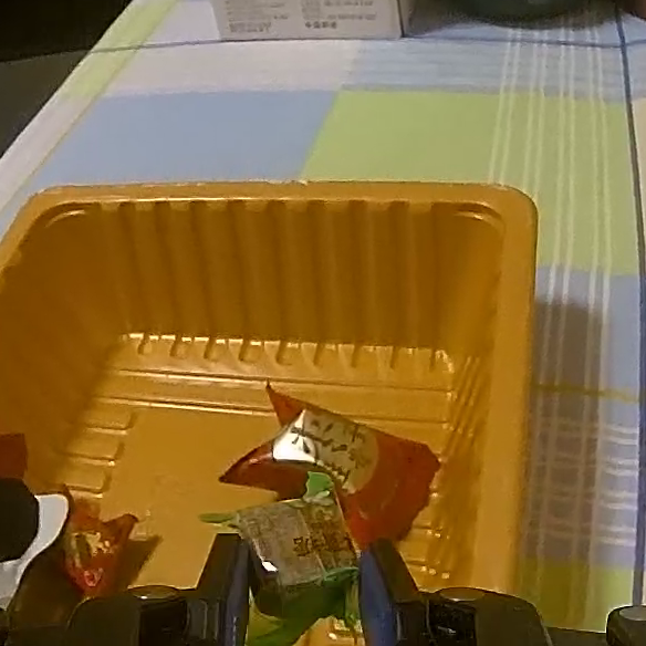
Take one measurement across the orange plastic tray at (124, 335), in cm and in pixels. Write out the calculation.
Real size ≈ 12.7 cm
Edge pixels: (215, 510), (219, 184)
Size in the image = √((219 − 215)² + (510 − 184)²) = 326 px
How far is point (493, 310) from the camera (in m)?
0.27
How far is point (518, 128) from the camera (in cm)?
43.3
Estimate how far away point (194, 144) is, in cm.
47.3
